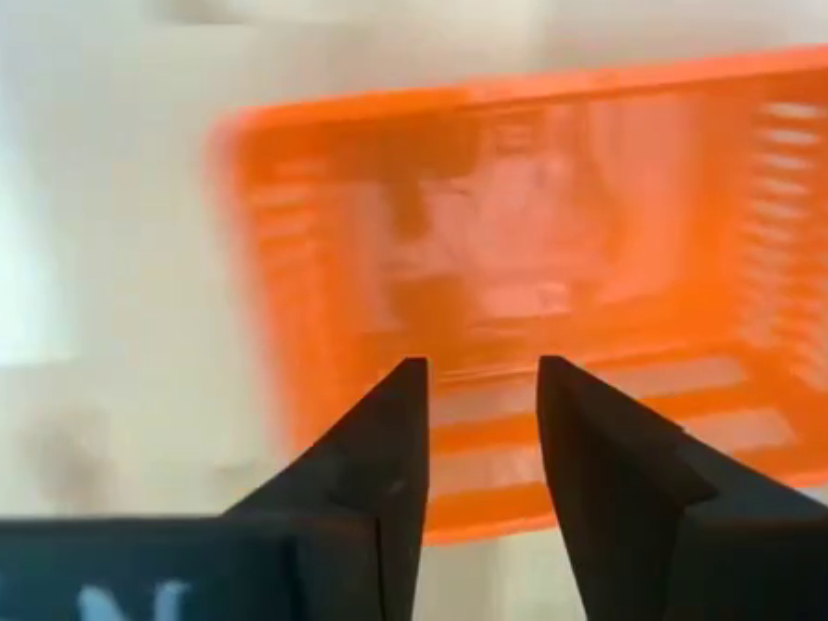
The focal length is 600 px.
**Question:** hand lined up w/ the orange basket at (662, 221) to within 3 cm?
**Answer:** no

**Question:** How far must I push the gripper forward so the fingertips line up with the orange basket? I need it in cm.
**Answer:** 8.7 cm

